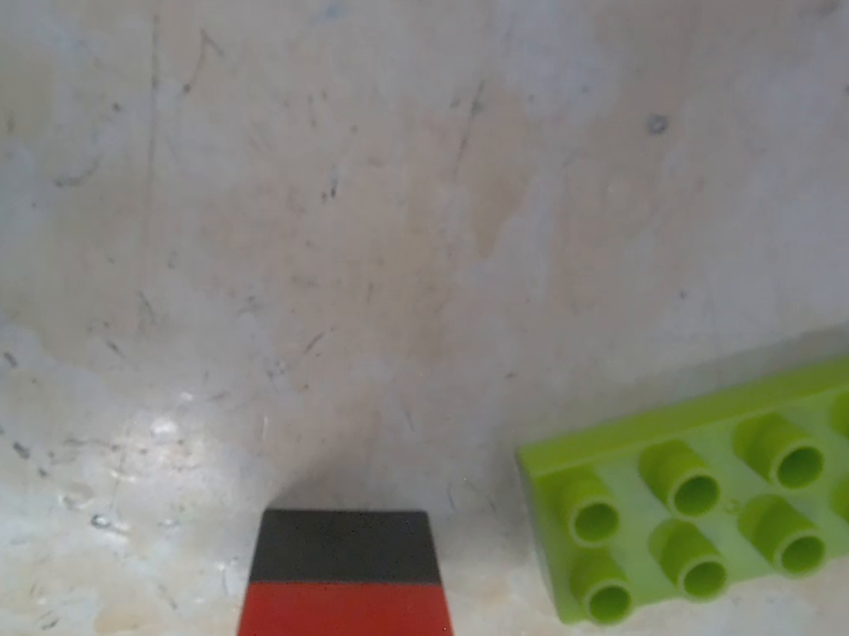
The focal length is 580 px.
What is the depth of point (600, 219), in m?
0.087
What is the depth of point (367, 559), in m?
0.094
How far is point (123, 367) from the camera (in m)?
0.095
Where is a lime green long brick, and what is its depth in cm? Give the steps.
Location: (750, 481)
Edges: (717, 392), (763, 574)
Span in the image = √((763 - 717)² + (574 - 392)²) = 188 px
Physical span ≈ 3.2 cm
Depth = focal length × physical span / span in the image = 580 × 3.2 / 188 = 9.9 cm
